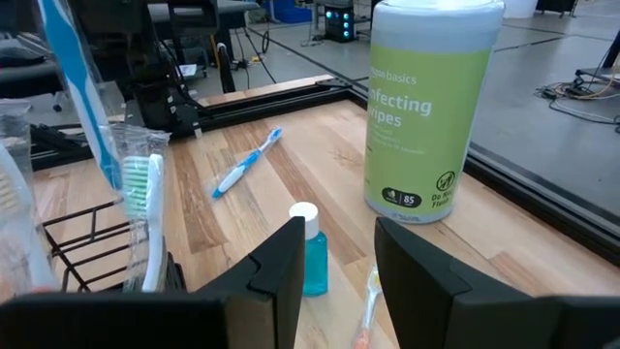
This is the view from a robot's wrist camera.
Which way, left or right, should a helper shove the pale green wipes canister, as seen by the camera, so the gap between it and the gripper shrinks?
Left.
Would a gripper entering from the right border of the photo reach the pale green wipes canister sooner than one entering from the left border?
Yes.
